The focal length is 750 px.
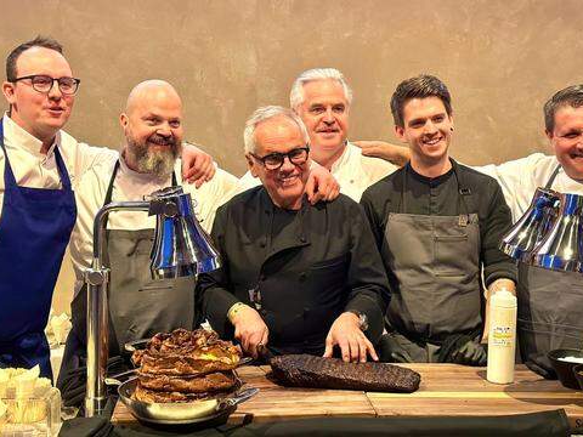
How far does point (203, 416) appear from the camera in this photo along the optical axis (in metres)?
1.94

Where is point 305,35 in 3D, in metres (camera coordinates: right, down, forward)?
(0.09, -1.13, 4.62)

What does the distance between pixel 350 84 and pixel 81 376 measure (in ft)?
9.39

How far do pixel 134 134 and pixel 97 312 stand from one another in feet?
4.35

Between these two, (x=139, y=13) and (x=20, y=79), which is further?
(x=139, y=13)

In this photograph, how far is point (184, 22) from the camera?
4.53 m

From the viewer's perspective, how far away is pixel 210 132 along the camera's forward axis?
4638 mm

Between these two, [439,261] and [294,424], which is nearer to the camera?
[294,424]

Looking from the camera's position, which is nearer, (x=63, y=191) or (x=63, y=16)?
(x=63, y=191)

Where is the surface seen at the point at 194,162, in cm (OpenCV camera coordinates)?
(-44, -26, 345)

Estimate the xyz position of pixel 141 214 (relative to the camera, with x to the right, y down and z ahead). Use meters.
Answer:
(-0.65, -0.02, 3.22)

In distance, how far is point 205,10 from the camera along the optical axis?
4537 millimetres

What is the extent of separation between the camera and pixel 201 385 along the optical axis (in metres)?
1.95

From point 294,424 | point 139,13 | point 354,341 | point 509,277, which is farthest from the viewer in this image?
point 139,13

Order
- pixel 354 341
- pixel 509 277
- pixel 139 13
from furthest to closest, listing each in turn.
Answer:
pixel 139 13 → pixel 509 277 → pixel 354 341

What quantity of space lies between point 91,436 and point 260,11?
3.26 metres

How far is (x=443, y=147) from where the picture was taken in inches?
125

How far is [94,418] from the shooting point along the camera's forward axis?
197 centimetres

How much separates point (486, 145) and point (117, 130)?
2.33 meters

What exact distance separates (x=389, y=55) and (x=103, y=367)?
3.14 m

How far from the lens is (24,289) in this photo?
10.2ft

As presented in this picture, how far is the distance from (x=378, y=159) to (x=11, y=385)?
2.38 metres

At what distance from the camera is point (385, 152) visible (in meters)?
3.97
